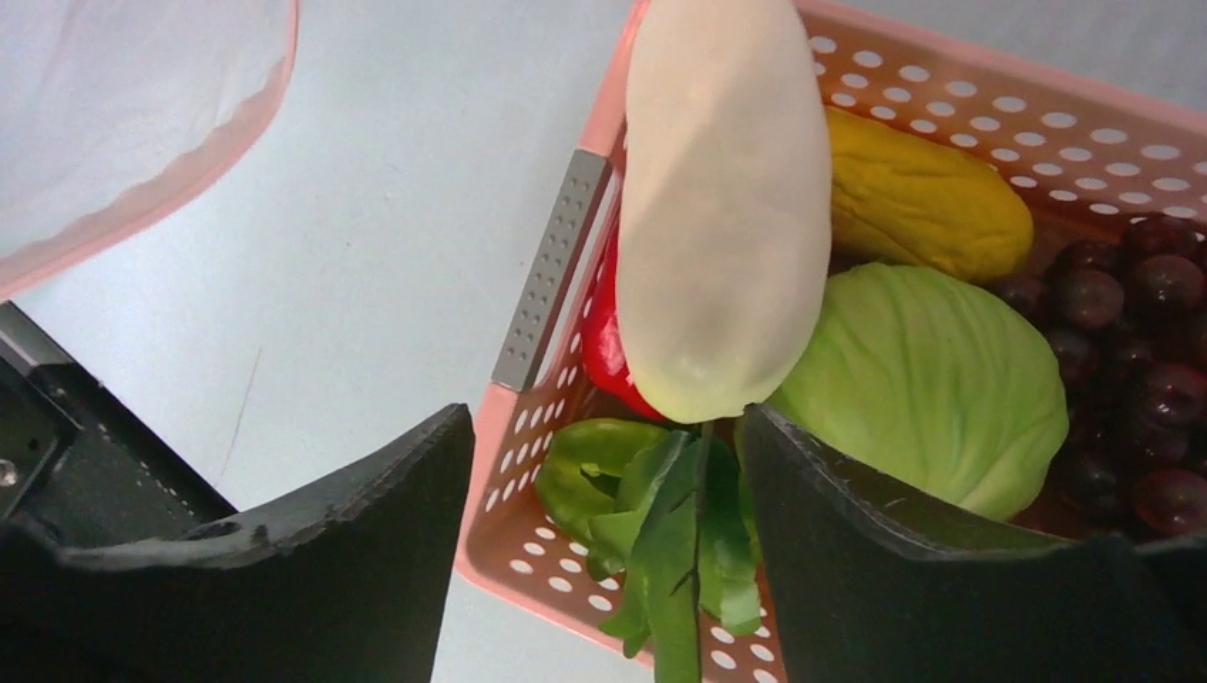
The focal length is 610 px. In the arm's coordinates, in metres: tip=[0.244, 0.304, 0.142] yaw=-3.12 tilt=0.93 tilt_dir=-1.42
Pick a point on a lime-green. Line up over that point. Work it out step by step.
Lime-green: at (933, 376)
Spot straight below the gripper: (642, 397)
Error right in the picture ≈ 0.084 m
Error up in the picture ≈ 0.009 m
Picture right, in the arm's axes = (cos(yaw), sin(yaw)) = (cos(-3.12), sin(-3.12)) = (-1.000, -0.022)
Picture up, in the arm's axes = (-sin(yaw), cos(yaw)) = (0.022, -1.000)
Move = error right × picture right + error up × picture up = 0.084 × (-1.000, -0.022) + 0.009 × (0.022, -1.000) = (-0.084, -0.011) m
Target = tip + move = (0.244, 0.304) + (-0.084, -0.011) = (0.160, 0.293) m
Length of the move = √((-0.084)² + (-0.011)²) = 0.085 m
Lined up to begin with (within 0.02 m)? 0.085 ≥ 0.02, so no
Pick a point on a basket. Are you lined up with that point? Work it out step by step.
Basket: at (997, 100)
Spot straight below the gripper: (642, 397)
Error right in the picture ≈ 0.111 m
Error up in the picture ≈ 0.093 m
Picture right, in the arm's axes = (cos(yaw), sin(yaw)) = (cos(-3.12), sin(-3.12)) = (-1.000, -0.022)
Picture up, in the arm's axes = (-sin(yaw), cos(yaw)) = (0.022, -1.000)
Move = error right × picture right + error up × picture up = 0.111 × (-1.000, -0.022) + 0.093 × (0.022, -1.000) = (-0.109, -0.095) m
Target = tip + move = (0.244, 0.304) + (-0.109, -0.095) = (0.135, 0.209) m
Length of the move = √((-0.109)² + (-0.095)²) = 0.145 m
Lined up (within 0.02 m)? 0.145 ≥ 0.02, so no
